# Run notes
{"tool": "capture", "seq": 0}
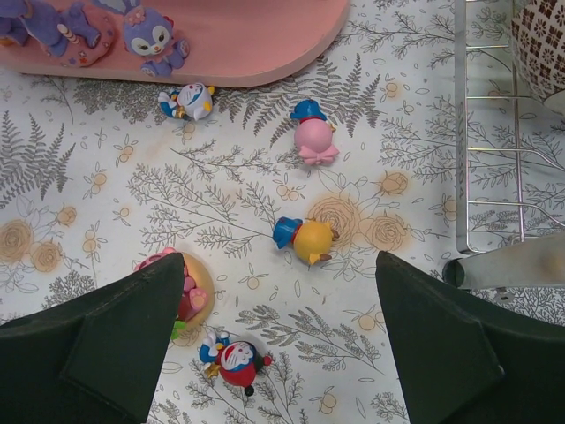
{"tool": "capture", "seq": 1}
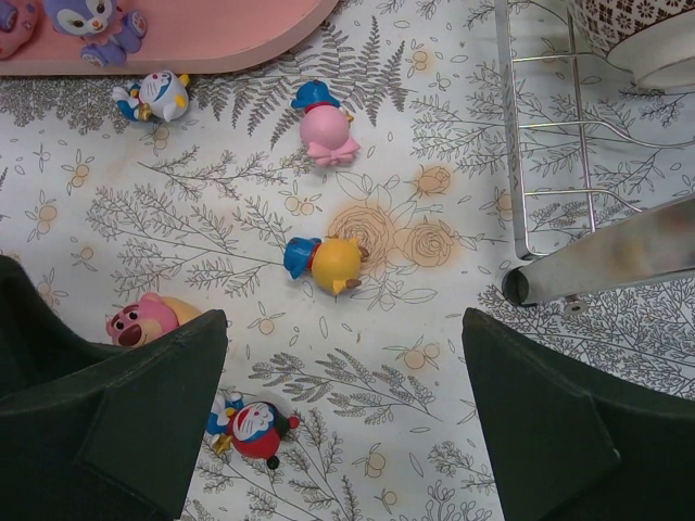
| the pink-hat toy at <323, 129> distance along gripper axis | 5.4 inches. |
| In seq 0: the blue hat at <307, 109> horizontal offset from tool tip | Right: 0.8 inches. |
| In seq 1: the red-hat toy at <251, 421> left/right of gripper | Left. |
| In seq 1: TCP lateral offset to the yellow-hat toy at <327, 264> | Left: 0.4 inches. |
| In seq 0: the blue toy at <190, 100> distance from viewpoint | 11.2 inches. |
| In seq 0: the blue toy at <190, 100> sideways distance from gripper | Left: 3.0 inches. |
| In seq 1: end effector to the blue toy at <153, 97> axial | 6.5 inches. |
